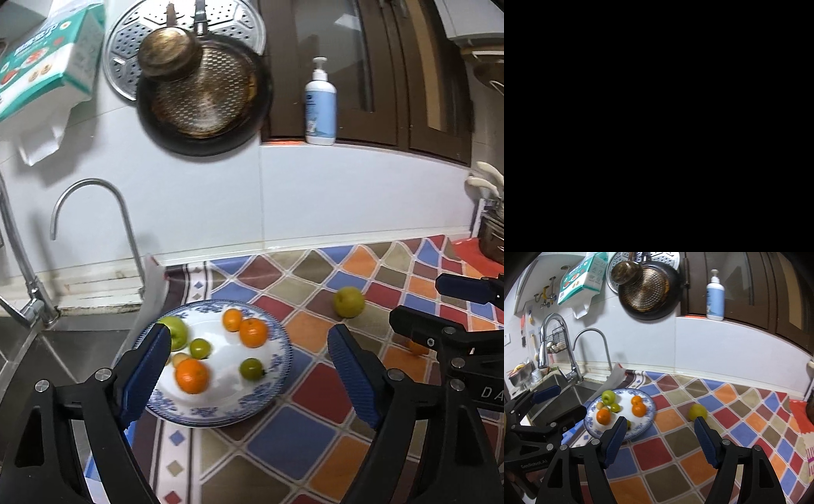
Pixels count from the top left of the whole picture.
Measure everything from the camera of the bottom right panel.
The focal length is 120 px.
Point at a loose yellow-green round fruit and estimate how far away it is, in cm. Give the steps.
Pixel: (697, 411)
Edges: (687, 413), (707, 410)
Size in the image = sqrt((707 - 687)^2 + (413 - 410)^2) = 20 px
Real size: about 5.1 cm
Distance = focal length * real size / size in the image = 120 * 5.1 / 20 = 30.6 cm
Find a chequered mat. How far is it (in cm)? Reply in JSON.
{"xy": [697, 468], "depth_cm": 19.2}
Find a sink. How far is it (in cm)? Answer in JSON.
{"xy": [567, 395], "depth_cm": 44.9}
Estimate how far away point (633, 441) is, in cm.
25.5
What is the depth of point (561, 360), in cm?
70.1
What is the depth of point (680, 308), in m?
0.38
